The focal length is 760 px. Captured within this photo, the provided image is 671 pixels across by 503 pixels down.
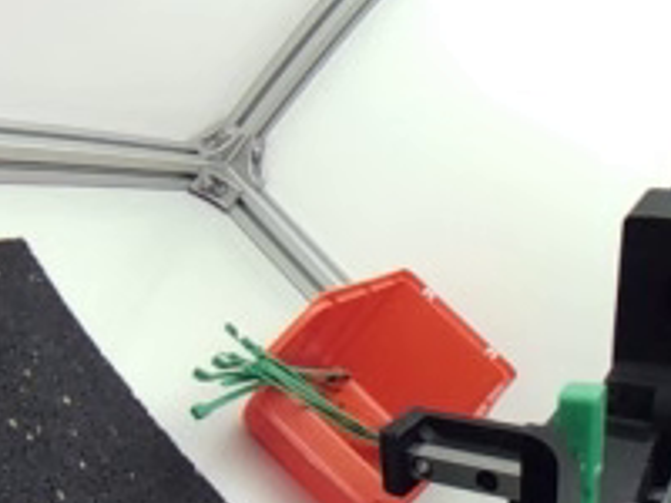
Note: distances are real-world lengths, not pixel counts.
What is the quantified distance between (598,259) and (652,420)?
0.605m

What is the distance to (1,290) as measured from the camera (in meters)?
0.486

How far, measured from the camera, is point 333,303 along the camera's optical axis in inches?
21.95

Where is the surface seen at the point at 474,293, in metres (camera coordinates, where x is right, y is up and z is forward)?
(0.148, -0.045, 0.801)

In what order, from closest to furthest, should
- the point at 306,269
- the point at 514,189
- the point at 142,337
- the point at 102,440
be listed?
the point at 102,440
the point at 142,337
the point at 514,189
the point at 306,269

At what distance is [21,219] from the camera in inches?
23.35

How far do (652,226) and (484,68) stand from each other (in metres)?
0.646

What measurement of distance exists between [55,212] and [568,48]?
52.6 cm

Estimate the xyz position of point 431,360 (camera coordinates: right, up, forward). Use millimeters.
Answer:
(87, -100, 692)

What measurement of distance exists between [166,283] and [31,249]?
5.46 inches

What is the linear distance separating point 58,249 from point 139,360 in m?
0.122

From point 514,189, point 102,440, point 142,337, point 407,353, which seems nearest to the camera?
point 102,440

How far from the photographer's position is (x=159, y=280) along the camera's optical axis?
0.668 metres

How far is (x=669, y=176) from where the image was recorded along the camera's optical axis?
2.327 ft

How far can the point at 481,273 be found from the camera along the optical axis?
79.7 cm

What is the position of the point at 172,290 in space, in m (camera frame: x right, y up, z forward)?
(-0.146, -0.031, 0.669)

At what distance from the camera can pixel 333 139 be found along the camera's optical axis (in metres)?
0.865

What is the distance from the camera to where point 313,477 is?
0.518 m

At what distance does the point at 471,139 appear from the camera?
0.797 meters

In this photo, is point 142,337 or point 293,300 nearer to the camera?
point 142,337

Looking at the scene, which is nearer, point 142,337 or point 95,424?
point 95,424

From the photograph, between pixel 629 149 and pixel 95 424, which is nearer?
pixel 95 424

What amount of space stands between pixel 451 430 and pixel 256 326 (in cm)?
51.7
